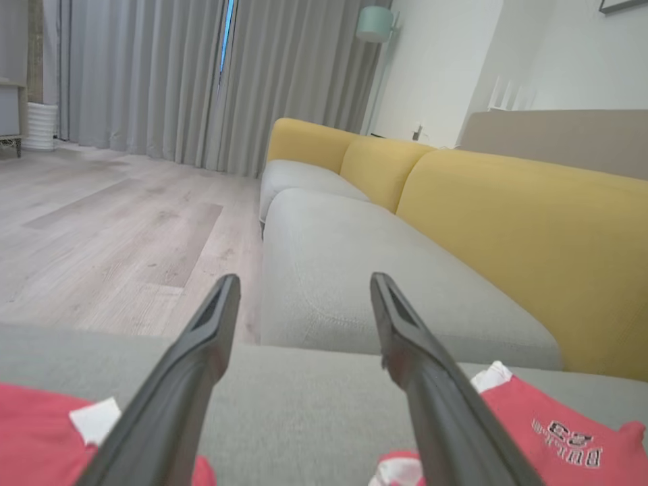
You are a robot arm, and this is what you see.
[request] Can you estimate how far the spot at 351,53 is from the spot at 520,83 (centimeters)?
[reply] Roughly 200.9 centimeters in a straight line.
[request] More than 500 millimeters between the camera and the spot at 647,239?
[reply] Yep
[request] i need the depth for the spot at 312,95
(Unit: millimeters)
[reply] The camera is 3361 millimeters from the spot at 312,95.
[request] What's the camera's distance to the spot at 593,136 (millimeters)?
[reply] Somewhere near 1094 millimeters.
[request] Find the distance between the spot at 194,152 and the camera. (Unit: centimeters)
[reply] Looks like 331.3 centimeters.
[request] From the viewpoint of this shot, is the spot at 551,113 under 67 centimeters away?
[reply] Nope
